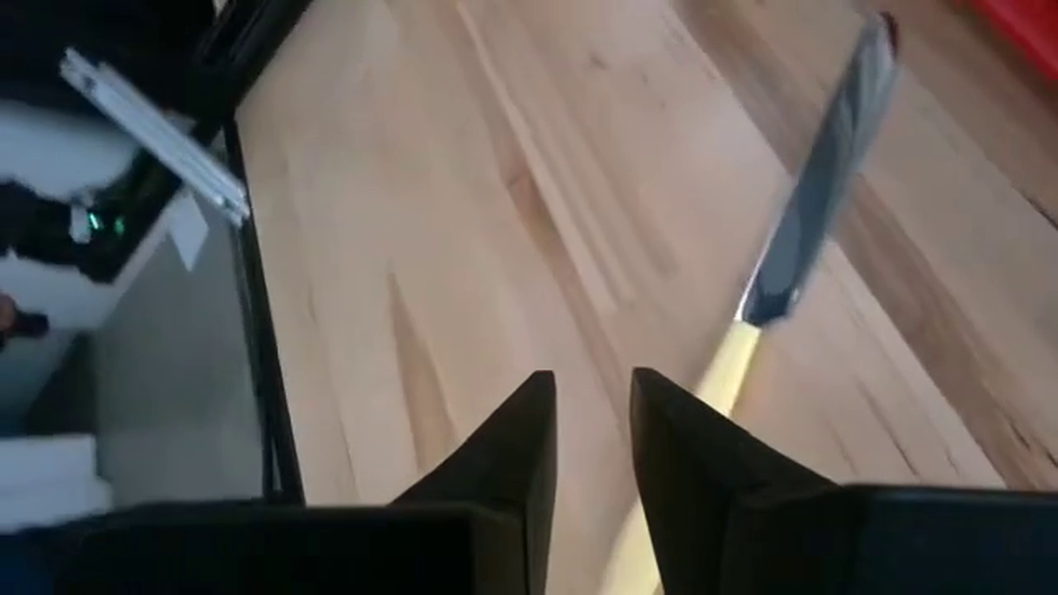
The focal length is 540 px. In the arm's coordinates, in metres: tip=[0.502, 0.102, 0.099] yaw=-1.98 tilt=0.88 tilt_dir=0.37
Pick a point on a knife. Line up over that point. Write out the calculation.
Knife: pixel (800, 248)
Spot straight below the gripper: (753, 403)
Gap right in the image ~ 0.021 m
Gap up in the image ~ 0.049 m
Image right, in the arm's axes = (cos(yaw), sin(yaw)) = (cos(-1.98), sin(-1.98)) = (-0.398, -0.917)
Image up, in the arm's axes = (-sin(yaw), cos(yaw)) = (0.917, -0.398)
Move = gap right * image right + gap up * image up = 0.021 * (-0.398, -0.917) + 0.049 * (0.917, -0.398) = (0.037, -0.039) m
New position = tip + move = (0.502, 0.102) + (0.037, -0.039) = (0.539, 0.063) m
Length of the move = sqrt(0.037**2 + (-0.039)**2) = 0.054 m
Lined up before moving (within 0.02 m)? 0.054 >= 0.02, so no
